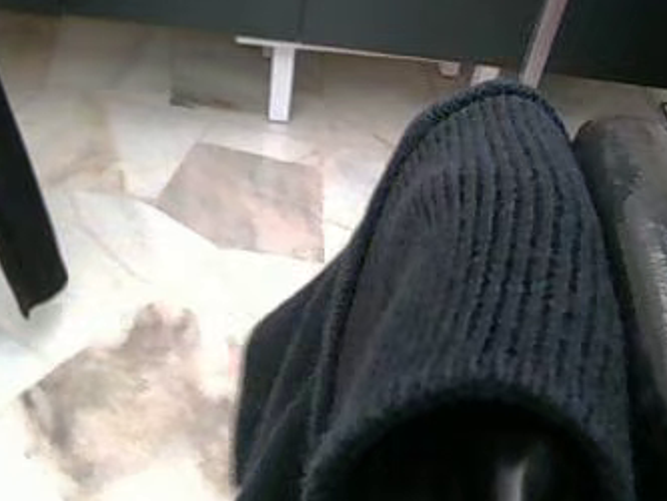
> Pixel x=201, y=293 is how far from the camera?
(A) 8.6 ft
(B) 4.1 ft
(B) 4.1 ft
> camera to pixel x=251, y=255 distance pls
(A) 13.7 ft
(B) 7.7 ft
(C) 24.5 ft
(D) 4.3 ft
(D) 4.3 ft
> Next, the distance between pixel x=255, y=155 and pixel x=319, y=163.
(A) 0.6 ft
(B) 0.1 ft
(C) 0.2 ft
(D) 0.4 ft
(D) 0.4 ft
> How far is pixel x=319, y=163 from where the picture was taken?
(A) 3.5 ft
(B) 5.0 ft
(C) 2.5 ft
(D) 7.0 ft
(B) 5.0 ft
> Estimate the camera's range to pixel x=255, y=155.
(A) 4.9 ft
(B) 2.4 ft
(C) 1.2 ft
(A) 4.9 ft
